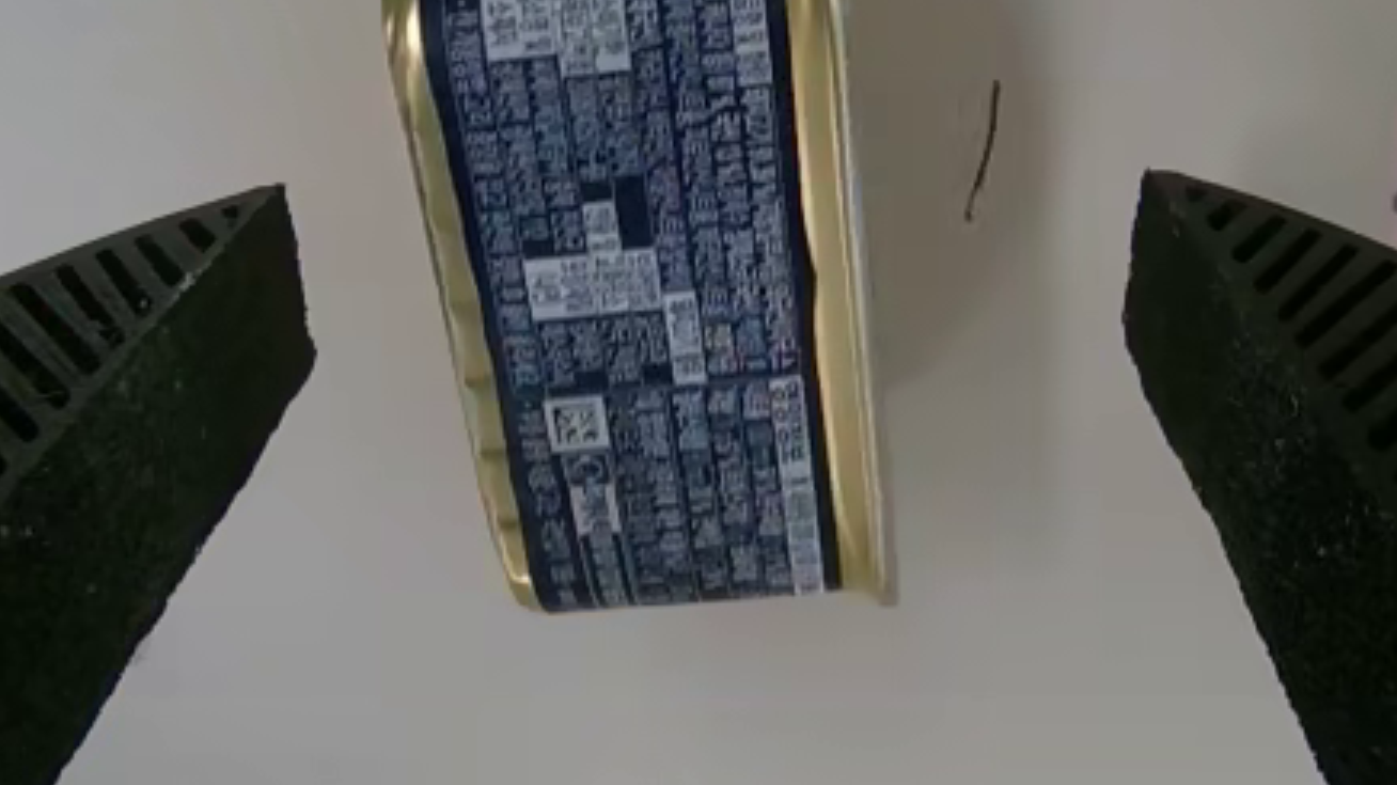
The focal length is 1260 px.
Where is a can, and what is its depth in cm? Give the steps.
Location: (616, 56)
Opposite edges: (435, 256), (860, 221)
Size in pixels = sqrt((860 - 435)**2 + (256 - 221)**2) = 426 px
Real size ~ 4.8 cm
Depth = focal length * real size / size in pixels = 1260 * 4.8 / 426 = 14.2 cm
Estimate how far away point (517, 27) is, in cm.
13.2
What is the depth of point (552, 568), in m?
0.158
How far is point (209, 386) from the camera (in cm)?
10.3
